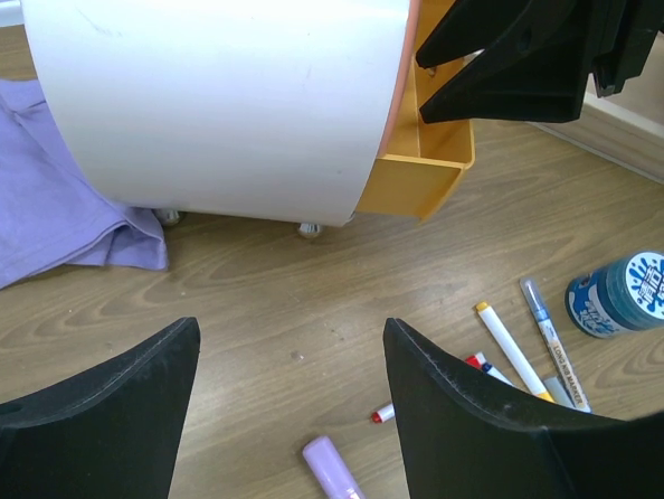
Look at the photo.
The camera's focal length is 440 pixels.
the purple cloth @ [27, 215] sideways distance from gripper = Left by 8.5 inches
